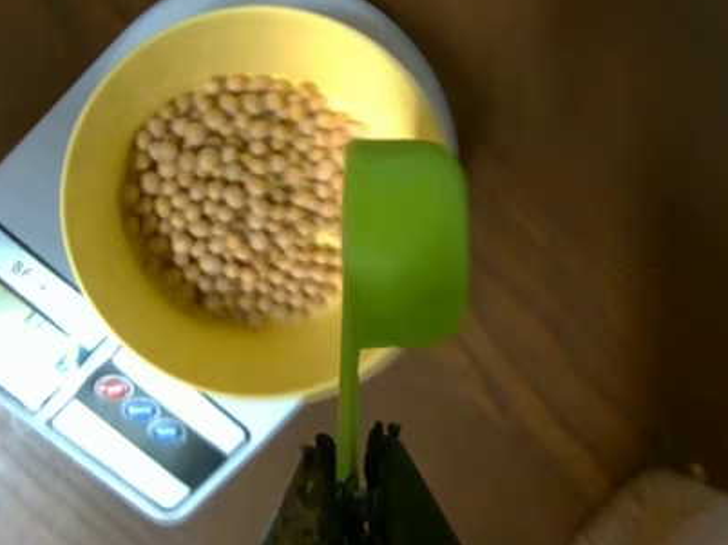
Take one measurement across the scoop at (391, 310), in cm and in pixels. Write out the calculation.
True size ≈ 2.3 cm
Edges: (342, 309), (461, 312)
Apparent size = √((461 - 342)² + (312 - 309)²) = 119 px
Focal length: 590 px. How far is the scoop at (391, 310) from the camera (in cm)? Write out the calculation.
Depth = focal length · true size / apparent size = 590 · 2.3 / 119 = 11.4 cm
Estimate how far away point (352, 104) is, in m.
0.205
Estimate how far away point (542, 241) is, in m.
0.284
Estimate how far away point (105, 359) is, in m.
0.238
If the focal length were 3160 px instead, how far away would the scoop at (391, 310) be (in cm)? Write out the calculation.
Depth = focal length · true size / apparent size = 3160 · 2.3 / 119 = 61.1 cm
